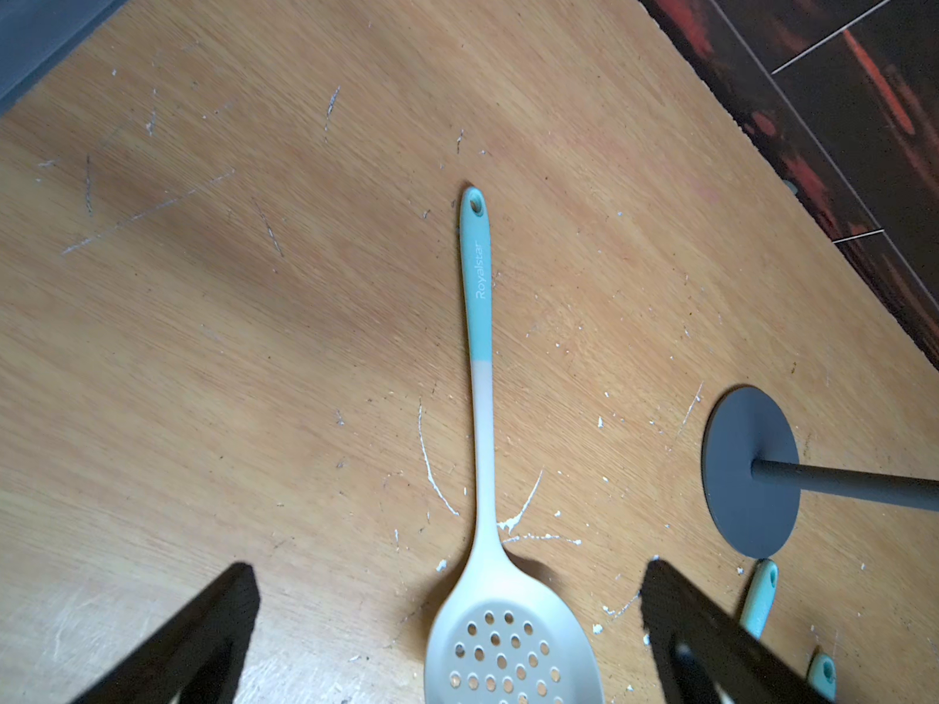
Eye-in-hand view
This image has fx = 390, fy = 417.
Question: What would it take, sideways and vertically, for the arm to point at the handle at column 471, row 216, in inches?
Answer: right: 0.8 inches / up: 1.9 inches

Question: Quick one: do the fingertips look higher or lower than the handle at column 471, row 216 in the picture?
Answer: lower

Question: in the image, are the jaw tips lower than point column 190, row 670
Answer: no

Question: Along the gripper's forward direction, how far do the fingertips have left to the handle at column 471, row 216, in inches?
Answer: 7.9 inches

